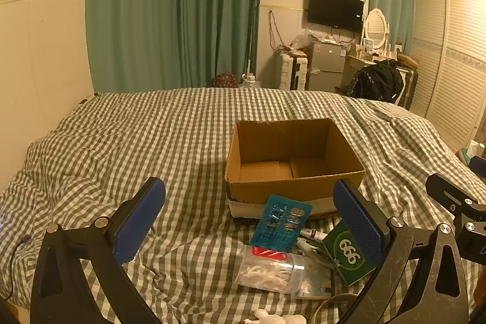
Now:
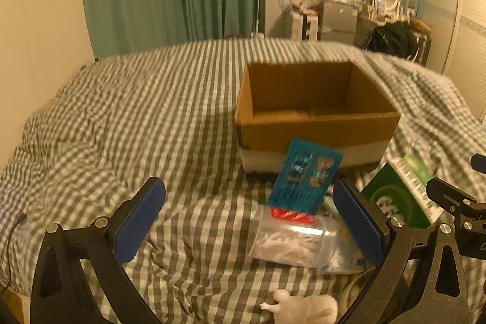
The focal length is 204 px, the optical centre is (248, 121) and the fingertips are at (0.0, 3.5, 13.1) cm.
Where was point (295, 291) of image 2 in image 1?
[272, 312]
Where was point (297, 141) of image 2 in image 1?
[274, 196]
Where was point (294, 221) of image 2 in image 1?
[270, 258]
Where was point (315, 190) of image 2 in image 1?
[289, 233]
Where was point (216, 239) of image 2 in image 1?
[209, 269]
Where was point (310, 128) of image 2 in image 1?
[286, 186]
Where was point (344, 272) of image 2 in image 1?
[313, 297]
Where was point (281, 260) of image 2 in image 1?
[261, 287]
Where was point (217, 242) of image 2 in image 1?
[209, 272]
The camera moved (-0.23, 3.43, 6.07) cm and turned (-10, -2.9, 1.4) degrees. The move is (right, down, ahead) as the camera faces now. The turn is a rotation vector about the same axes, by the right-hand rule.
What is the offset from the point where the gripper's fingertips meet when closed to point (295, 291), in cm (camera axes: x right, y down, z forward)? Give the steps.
In image 1: (272, 312)
Lens distortion: too large to triangulate
Depth ≈ 16.1 cm
Right of the camera ≈ 5.1 cm
Down from the camera ≈ 18.9 cm
Offset = (right, down, depth) - fingertips = (5.1, 18.9, 16.1) - (0.0, 3.5, 13.1) = (5.1, 15.4, 3.0) cm
Would closing now pinch that exact spot? no
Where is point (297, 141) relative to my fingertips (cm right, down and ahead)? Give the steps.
In image 1: (274, 196)
Lens distortion: too large to triangulate
Depth ≈ 22.5 cm
Right of the camera = (x - centre x) · depth / focal length = (297 - 248) · 22.5 / 204 = 5.4 cm
Down from the camera = (y - centre y) · depth / focal length = (141 - 121) · 22.5 / 204 = 2.2 cm
Offset = (right, down, depth) - fingertips = (5.4, 2.2, 22.5) - (0.0, 3.5, 13.1) = (5.4, -1.3, 9.4) cm
Would closing now pinch that exact spot? no
